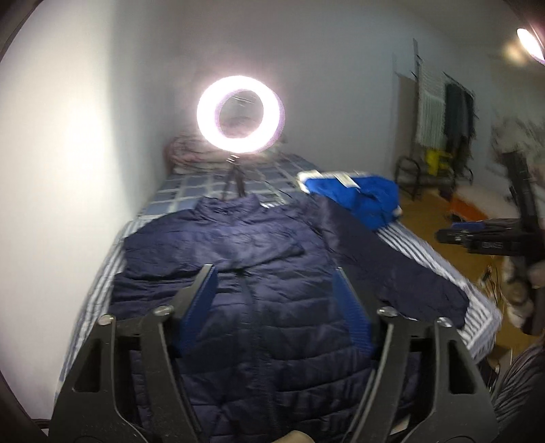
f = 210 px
distance from the surface at (275, 359) to the surface at (173, 74) ... 168.9 centimeters
the surface at (255, 365) camera range ... 24.0 centimeters
far object the surface at (159, 134) vs the surface at (275, 359) ... the surface at (159, 134)
